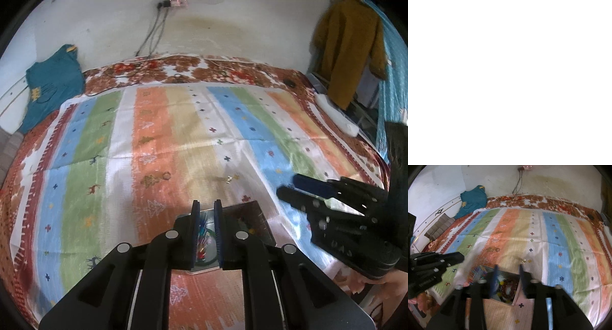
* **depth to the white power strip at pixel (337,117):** 27.6 in
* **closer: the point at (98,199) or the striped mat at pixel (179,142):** The point at (98,199)
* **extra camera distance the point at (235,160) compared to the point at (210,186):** 2.1 in
